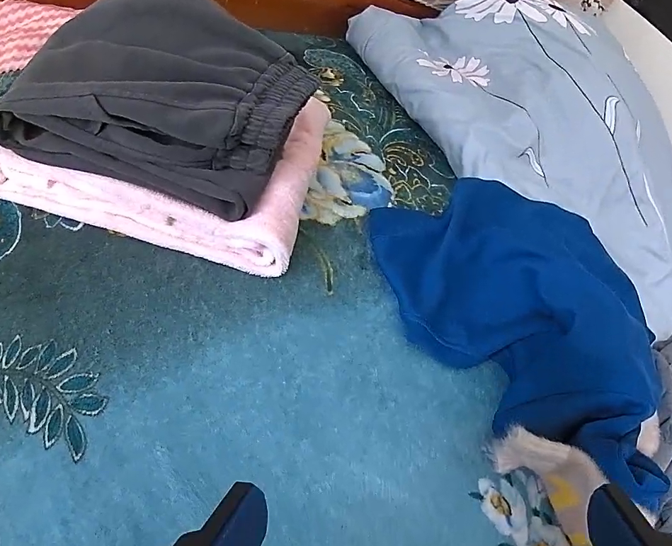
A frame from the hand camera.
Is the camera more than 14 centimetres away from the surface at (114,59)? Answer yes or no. yes
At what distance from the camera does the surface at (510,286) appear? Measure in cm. approx. 39.9 centimetres
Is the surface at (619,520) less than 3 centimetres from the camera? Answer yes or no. no
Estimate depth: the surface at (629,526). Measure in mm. approx. 67 millimetres
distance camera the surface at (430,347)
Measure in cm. approx. 37.8 centimetres
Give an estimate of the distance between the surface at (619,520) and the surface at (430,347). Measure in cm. approx. 30.9 centimetres
